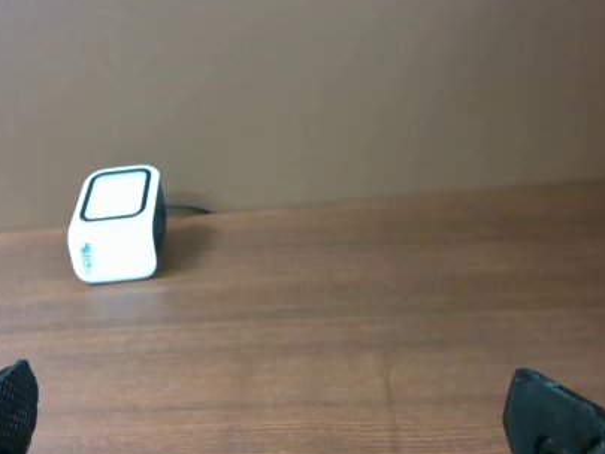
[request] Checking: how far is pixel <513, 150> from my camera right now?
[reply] I'd estimate 0.620 m.
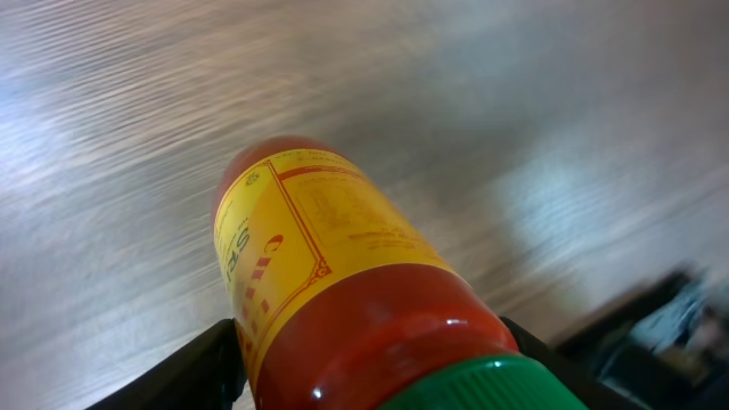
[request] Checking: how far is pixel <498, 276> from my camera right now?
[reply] I'd estimate 0.346 m.
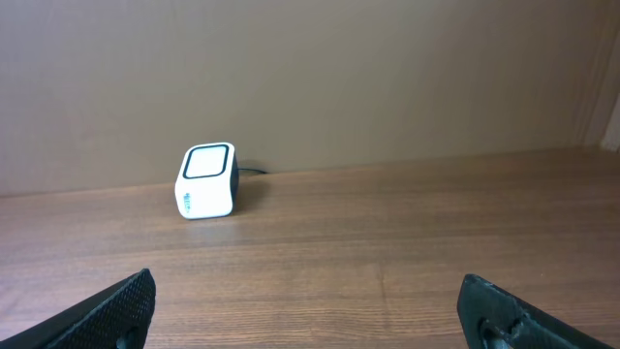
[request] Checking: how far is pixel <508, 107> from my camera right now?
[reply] I'd estimate 0.581 m.
